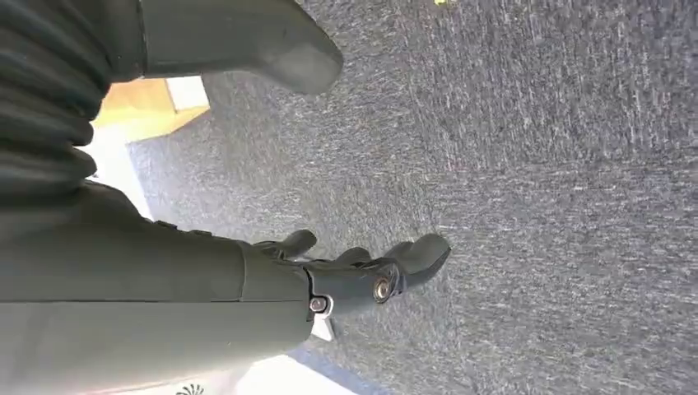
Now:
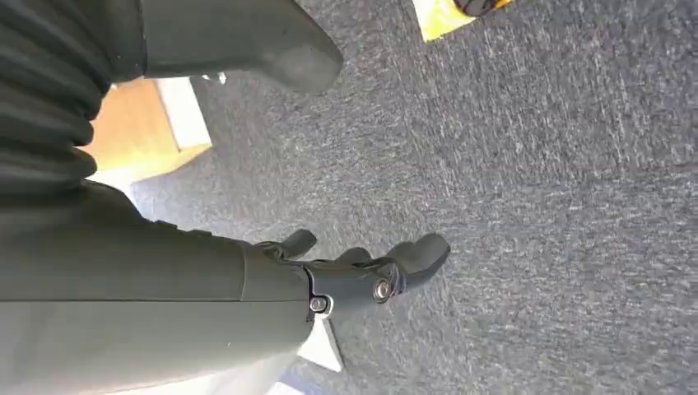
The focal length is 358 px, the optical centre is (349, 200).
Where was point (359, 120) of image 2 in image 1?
[362, 87]
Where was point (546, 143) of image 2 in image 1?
[556, 119]
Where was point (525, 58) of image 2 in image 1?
[542, 25]
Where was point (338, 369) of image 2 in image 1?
[329, 338]
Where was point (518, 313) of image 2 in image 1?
[512, 293]
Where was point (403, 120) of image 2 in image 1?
[408, 89]
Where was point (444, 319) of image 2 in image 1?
[436, 295]
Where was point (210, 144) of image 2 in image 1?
[208, 107]
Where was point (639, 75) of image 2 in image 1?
[664, 48]
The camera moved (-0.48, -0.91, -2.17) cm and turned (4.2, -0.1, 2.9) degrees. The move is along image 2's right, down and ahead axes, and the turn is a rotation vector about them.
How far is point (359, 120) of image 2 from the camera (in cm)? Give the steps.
In image 1: (362, 87)
Lens distortion: small
With the camera's turn undone = (362, 87) rotated by (-4.2, 0.1, -2.9) degrees = (357, 115)
Shift in y = 115 − 120 = -5 px, too small to triangulate
Estimated depth ≈ 87.9 cm
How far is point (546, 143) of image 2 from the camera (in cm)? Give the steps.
In image 1: (556, 119)
Lens distortion: small
With the camera's turn undone = (556, 119) rotated by (-4.2, 0.1, -2.9) degrees = (550, 136)
Shift in y = 136 − 143 = -7 px, too small to triangulate
Estimated depth ≈ 61.9 cm
